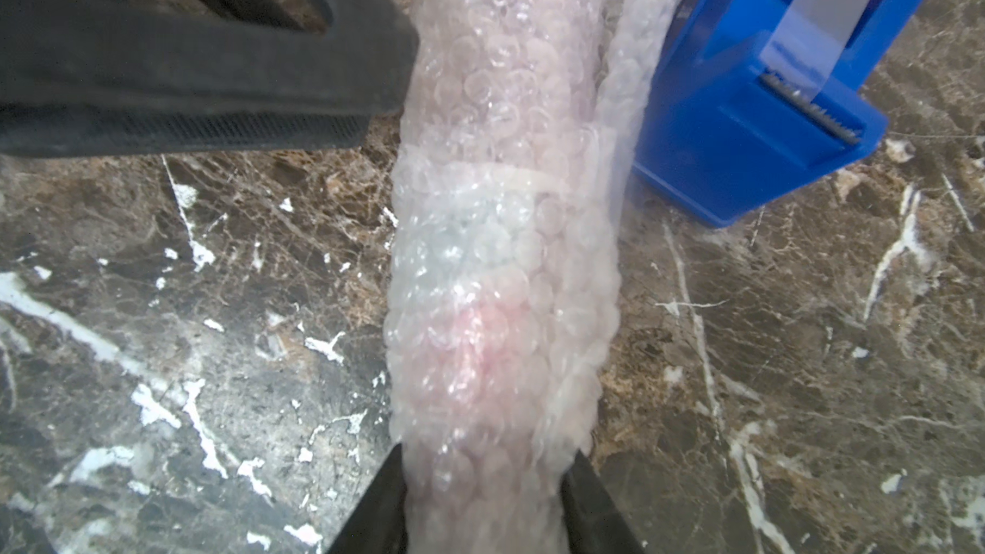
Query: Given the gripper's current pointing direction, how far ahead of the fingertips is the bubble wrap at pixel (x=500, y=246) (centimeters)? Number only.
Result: 1.5
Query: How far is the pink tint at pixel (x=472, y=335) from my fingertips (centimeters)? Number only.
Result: 3.7
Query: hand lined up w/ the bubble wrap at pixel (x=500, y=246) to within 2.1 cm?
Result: No
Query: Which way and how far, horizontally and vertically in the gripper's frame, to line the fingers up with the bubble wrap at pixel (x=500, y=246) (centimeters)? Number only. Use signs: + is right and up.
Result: (0.3, 5.1)
